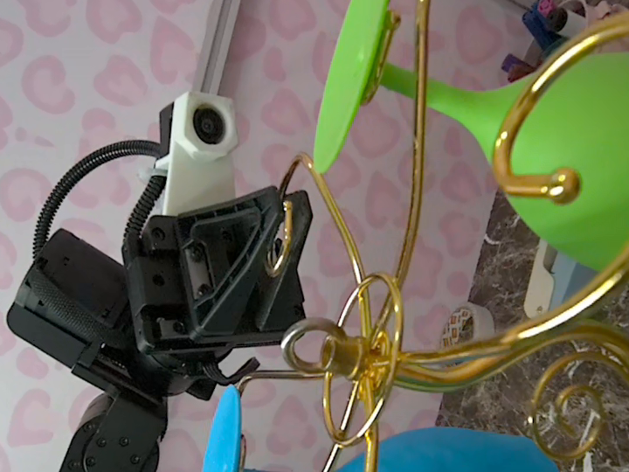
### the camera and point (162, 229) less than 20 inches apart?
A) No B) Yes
B

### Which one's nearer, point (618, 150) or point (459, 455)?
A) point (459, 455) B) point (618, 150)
B

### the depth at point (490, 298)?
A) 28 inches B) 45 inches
A

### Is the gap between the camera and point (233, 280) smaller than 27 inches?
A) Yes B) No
A

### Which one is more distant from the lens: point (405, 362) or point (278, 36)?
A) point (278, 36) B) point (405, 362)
A

